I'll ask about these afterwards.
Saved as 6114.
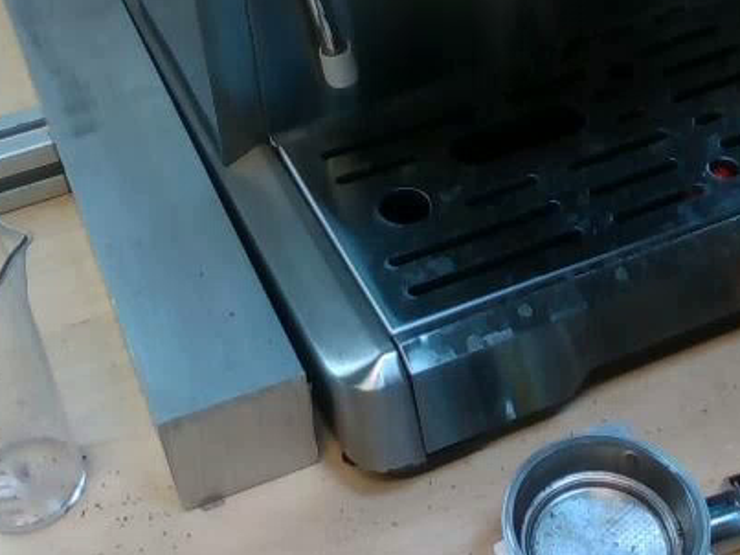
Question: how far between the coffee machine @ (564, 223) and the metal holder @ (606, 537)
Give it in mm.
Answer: Around 110 millimeters.

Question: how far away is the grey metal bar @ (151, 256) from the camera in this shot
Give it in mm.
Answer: It's 400 millimeters away.

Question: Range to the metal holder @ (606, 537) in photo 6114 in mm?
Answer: 349 millimeters.

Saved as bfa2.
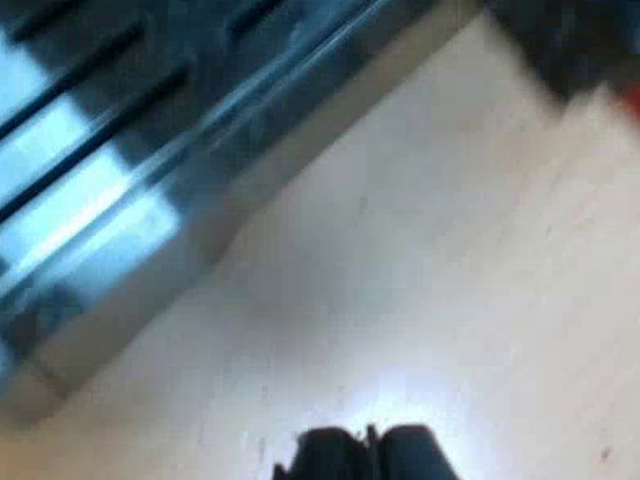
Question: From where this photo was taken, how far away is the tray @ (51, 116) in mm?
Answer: 242 millimeters or so.

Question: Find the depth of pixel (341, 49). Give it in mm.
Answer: About 260 millimeters from the camera.

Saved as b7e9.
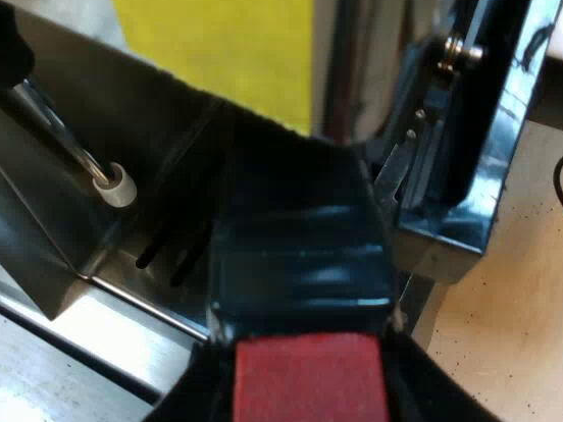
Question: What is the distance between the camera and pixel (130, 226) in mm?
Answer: About 257 millimeters.

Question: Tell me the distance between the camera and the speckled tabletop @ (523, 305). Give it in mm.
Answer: Roughly 301 millimeters from the viewpoint.

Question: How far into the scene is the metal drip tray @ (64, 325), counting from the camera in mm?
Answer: The camera is 238 millimeters from the metal drip tray @ (64, 325).

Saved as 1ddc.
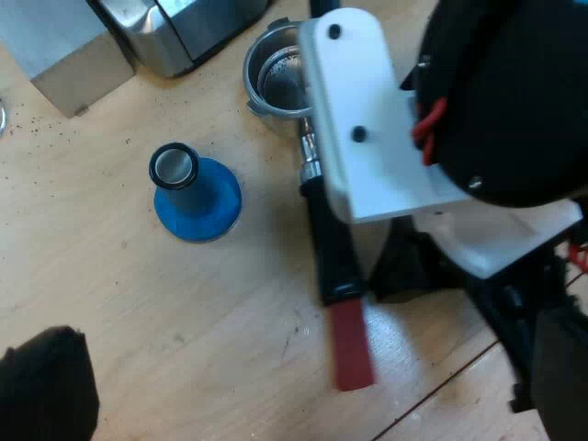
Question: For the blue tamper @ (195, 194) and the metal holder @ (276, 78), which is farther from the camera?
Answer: The metal holder is further away.

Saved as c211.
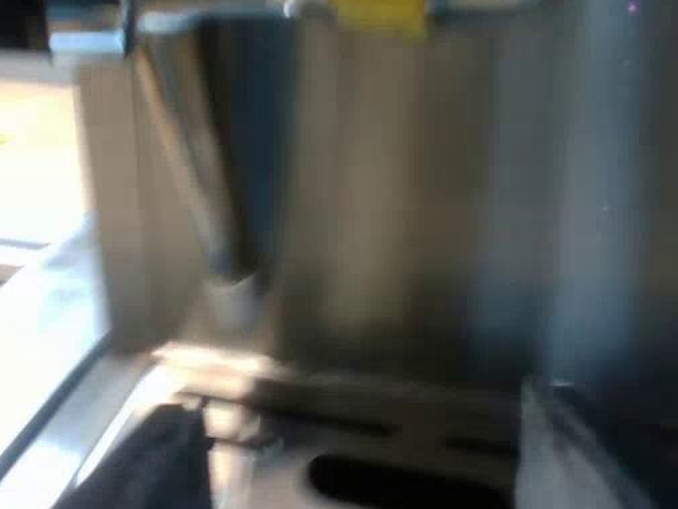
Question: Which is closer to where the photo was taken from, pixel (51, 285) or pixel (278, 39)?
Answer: Pixel (278, 39) sits closer.

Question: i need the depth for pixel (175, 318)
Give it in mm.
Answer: That's 265 millimeters.

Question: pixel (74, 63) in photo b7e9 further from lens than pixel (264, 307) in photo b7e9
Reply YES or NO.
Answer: YES

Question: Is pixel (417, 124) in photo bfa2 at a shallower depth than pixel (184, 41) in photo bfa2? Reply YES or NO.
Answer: NO

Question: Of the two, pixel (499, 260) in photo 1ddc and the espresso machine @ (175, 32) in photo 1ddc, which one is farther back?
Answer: It's the espresso machine @ (175, 32) in photo 1ddc.

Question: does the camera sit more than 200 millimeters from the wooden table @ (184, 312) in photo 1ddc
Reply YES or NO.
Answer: YES

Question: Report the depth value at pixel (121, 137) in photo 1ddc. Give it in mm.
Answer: Depth: 347 millimeters.

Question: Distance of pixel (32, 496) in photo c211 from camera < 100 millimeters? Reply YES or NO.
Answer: NO

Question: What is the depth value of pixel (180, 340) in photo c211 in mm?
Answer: Pixel (180, 340) in photo c211 sits about 266 millimeters away.

